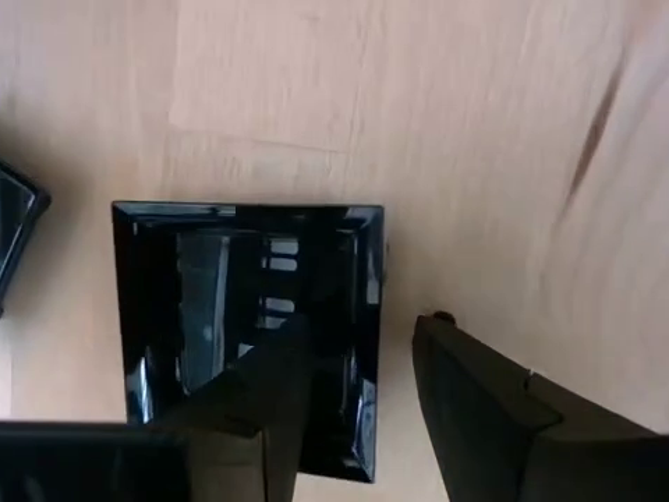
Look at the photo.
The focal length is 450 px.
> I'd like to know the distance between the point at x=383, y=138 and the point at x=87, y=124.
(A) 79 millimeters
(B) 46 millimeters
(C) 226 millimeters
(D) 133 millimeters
A
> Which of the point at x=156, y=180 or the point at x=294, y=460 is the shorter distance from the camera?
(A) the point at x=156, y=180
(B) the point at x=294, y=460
B
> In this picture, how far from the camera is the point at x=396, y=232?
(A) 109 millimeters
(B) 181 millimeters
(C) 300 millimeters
A
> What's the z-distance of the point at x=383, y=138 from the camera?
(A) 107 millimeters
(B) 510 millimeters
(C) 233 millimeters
A
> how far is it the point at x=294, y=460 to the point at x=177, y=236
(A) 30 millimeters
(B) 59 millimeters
B
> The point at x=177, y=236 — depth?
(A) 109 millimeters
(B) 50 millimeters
A
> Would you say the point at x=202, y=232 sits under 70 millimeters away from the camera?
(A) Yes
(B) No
B
